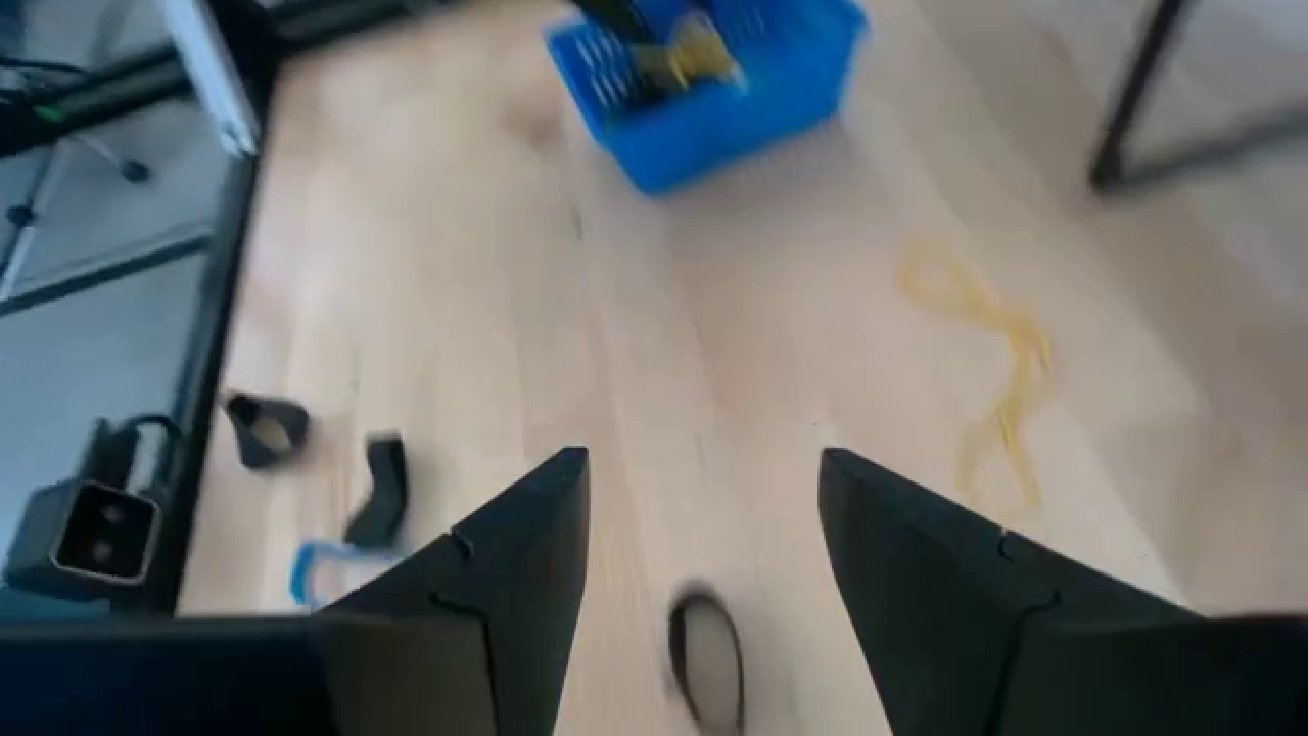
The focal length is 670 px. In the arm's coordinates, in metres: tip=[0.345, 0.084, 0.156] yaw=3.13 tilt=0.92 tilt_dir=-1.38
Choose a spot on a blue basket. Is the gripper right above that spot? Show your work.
Blue basket: at (787, 64)
Spot straight below the gripper: (797, 638)
Offset right in the image ≈ 0.029 m
Offset up in the image ≈ 0.260 m
Image right, in the arm's axes = (cos(yaw), sin(yaw)) = (cos(3.13), sin(3.13)) = (-1.000, 0.012)
Image up, in the arm's axes = (-sin(yaw), cos(yaw)) = (-0.012, -1.000)
Move = offset right · image right + offset up · image up = 0.029 · (-1.000, 0.012) + 0.260 · (-0.012, -1.000) = (-0.032, -0.260) m
Goal = tip + move = (0.345, 0.084) + (-0.032, -0.260) = (0.313, -0.176) m
Length of the move = √((-0.032)² + (-0.260)²) = 0.262 m
Lined up (within 0.02 m)? 0.262 ≥ 0.02, so no
